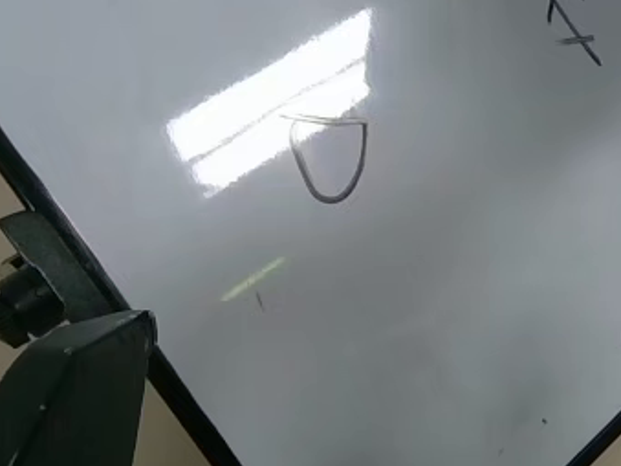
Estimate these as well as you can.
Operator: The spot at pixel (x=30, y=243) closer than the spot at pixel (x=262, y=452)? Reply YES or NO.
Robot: YES
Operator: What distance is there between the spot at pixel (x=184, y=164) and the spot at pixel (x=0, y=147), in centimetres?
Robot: 3.5 cm
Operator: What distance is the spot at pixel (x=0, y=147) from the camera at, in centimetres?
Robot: 14.0 cm
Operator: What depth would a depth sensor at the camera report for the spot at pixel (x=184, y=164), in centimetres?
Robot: 15.2 cm
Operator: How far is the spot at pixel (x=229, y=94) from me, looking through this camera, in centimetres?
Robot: 15.8 cm
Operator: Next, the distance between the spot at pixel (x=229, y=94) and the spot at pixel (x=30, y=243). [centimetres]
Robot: 5.4 cm
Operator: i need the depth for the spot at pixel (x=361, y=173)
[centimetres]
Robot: 16.6 cm
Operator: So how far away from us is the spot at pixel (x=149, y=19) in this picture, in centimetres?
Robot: 15.3 cm
